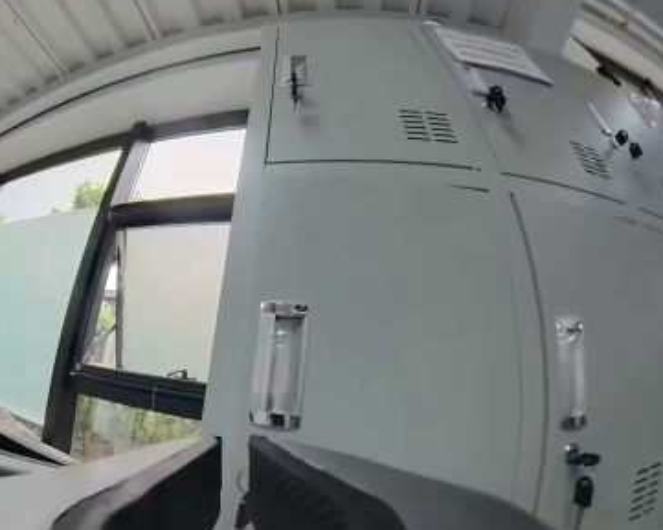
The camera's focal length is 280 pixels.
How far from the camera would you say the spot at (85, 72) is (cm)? About 108.6 cm
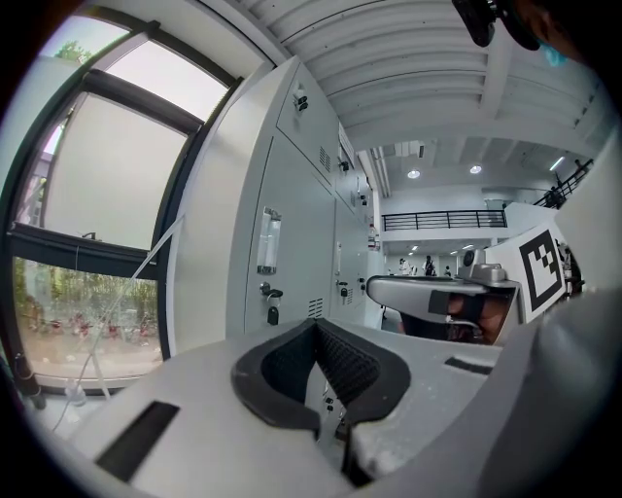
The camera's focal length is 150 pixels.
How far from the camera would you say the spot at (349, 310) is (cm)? About 59.1 cm
